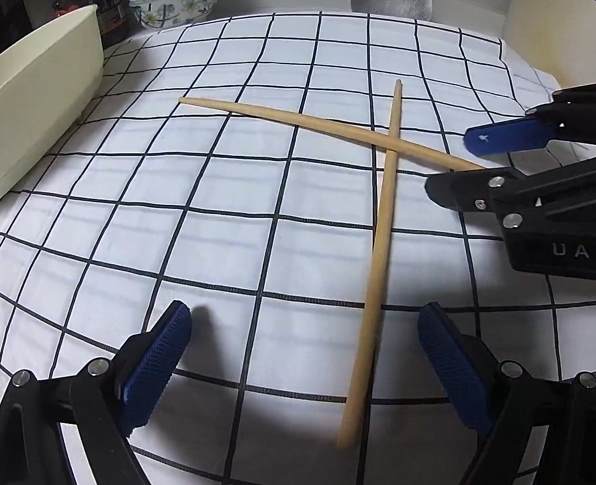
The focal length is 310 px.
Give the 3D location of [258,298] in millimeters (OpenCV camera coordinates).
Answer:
(-16, 23, 124)

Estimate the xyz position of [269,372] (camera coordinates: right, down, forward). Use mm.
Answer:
(-11, 49, 108)

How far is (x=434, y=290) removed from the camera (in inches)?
4.84

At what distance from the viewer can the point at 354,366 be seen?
107 mm

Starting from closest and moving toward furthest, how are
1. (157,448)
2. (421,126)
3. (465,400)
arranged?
(465,400) < (157,448) < (421,126)

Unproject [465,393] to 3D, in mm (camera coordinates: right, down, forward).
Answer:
(47, 43, 70)

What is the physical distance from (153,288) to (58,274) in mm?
65

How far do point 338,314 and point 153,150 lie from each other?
0.149 meters

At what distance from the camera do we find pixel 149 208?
0.150m

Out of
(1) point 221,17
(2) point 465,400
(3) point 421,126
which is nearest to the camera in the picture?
(2) point 465,400

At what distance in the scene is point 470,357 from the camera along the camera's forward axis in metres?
0.074

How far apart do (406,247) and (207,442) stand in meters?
0.117

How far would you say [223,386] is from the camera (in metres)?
0.105

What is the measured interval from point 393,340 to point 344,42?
248 millimetres

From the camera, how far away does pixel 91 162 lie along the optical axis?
0.173 m

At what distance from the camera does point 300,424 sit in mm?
97

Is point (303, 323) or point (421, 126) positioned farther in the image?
point (421, 126)

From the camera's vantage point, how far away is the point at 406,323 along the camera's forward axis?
116 mm

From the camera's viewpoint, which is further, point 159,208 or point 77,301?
point 159,208

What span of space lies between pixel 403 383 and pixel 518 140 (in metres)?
0.139

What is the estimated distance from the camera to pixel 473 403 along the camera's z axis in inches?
2.53

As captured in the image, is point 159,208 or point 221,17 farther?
point 221,17

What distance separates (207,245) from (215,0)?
326 mm
